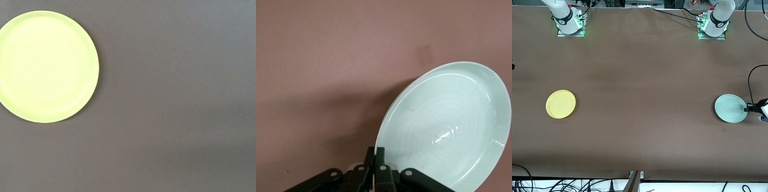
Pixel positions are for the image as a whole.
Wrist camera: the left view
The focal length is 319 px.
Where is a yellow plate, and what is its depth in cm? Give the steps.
Position in the image: (43, 66)
Opposite edges: (43, 11), (43, 122)
Size in the image = 122 − 11 = 111 px
True size ≈ 18.5 cm
Depth = focal length × true size / size in the image = 319 × 18.5 / 111 = 53.2 cm
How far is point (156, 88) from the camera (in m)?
0.538
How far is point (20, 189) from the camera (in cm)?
57.7
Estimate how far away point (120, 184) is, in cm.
56.9
